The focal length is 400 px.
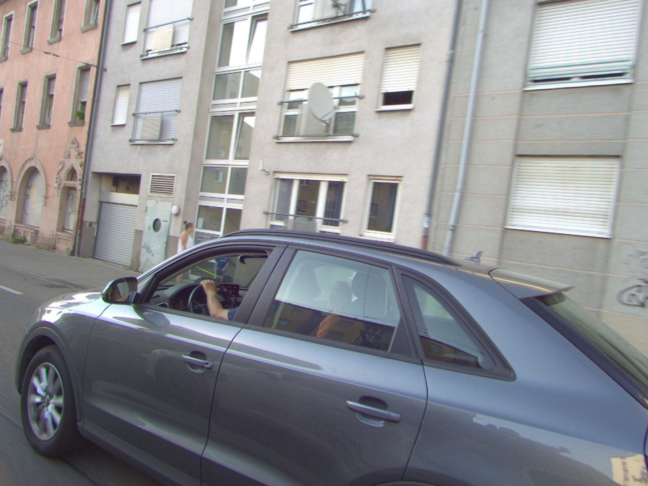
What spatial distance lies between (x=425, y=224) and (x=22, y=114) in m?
20.8

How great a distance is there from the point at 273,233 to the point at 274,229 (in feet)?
0.43

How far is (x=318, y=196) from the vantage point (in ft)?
32.8

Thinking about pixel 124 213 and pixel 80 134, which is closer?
pixel 124 213

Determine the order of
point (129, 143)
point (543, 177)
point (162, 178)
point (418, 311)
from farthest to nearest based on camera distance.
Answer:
point (129, 143) → point (162, 178) → point (543, 177) → point (418, 311)

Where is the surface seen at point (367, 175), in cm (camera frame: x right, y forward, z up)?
(97, 881, 142)

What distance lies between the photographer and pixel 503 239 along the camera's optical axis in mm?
7326

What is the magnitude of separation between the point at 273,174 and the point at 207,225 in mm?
3714

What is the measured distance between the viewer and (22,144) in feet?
60.3

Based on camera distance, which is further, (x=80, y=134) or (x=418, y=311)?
(x=80, y=134)

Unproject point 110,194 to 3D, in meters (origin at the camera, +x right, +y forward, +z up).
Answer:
(-8.05, 15.28, 1.75)

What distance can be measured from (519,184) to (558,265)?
61.7 inches

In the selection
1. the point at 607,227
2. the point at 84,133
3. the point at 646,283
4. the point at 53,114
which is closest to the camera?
the point at 646,283

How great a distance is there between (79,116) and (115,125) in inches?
103

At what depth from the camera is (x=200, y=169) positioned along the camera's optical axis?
1227 centimetres

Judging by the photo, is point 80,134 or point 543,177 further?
point 80,134

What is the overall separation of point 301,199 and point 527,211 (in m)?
6.21

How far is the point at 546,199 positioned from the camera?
7.09 m

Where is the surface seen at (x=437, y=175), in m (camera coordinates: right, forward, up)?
(2.22, 7.85, 1.28)

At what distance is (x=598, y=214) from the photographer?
263 inches

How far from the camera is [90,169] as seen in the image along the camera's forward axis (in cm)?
1469

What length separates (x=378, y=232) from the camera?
8928 mm

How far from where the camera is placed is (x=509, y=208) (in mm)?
7337
